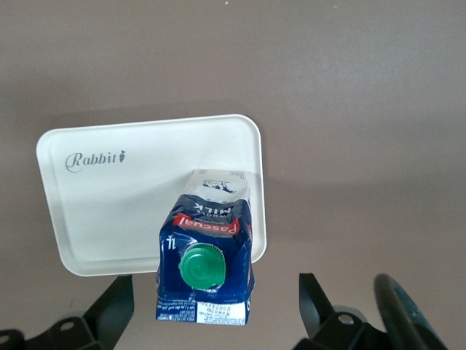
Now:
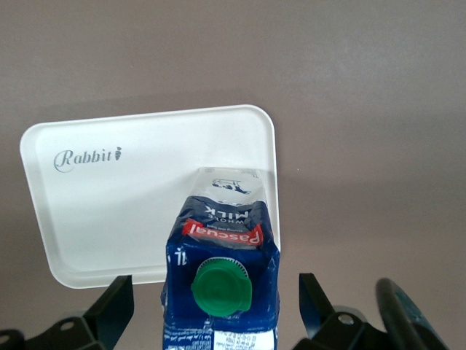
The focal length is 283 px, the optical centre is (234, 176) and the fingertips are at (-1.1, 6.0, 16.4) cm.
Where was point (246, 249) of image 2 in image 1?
[224, 237]
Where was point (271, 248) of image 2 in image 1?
[243, 236]
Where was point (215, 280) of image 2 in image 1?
[197, 261]
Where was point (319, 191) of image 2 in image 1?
[301, 191]
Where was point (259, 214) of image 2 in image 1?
[239, 210]
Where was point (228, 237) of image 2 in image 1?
[211, 228]
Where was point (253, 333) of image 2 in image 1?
[228, 304]
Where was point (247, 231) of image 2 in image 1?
[227, 224]
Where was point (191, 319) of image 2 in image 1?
[179, 292]
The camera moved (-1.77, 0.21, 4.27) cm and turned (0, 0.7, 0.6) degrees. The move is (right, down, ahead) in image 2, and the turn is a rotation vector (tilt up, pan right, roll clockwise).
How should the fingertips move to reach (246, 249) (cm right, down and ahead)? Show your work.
In image 1: (224, 237)
Lens distortion: small
Corrected for the turn = (224, 237) rotated by (0, -0.7, -0.6) degrees = (221, 237)
Disparity in x = 221 - 246 = -25 px
Pixels from centre = 221 - 234 = -13 px
Depth = (focal length × move right - pixels from centre × move ahead) / disparity = (283 × (-1.77) - (-13) × 4.27) / (-25) = (-500.91 - (-55.51)) / (-25) = -445.4 / (-25) = 17.8 cm
Right of the camera = (x - centre x) × depth / focal length = (246 - 234) × 17.8 / 283 = 0.8 cm
Down from the camera = (y - centre y) × depth / focal length = (249 - 176) × 17.8 / 283 = 4.6 cm
Offset = (right, down, depth) - fingertips = (0.8, 4.6, 17.8) - (-1.1, 6.0, 16.4) = (1.9, -1.4, 1.4) cm
Between the fingers? no
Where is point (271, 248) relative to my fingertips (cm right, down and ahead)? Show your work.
In image 1: (243, 236)
Lens distortion: small
Corrected for the turn = (243, 236) rotated by (0, -0.7, -0.6) degrees = (240, 236)
Disparity in x = 240 - 271 = -31 px
Pixels from centre = 240 - 234 = 6 px
Depth = (focal length × move right - pixels from centre × move ahead) / disparity = (283 × (-1.77) - 6 × 4.27) / (-31) = (-500.91 - 25.62) / (-31) = -526.53 / (-31) = 17.0 cm
Right of the camera = (x - centre x) × depth / focal length = (271 - 234) × 17.0 / 283 = 2.2 cm
Down from the camera = (y - centre y) × depth / focal length = (248 - 176) × 17.0 / 283 = 4.3 cm
Offset = (right, down, depth) - fingertips = (2.2, 4.3, 17.0) - (-1.1, 6.0, 16.4) = (3.3, -1.7, 0.6) cm
Between the fingers? maybe
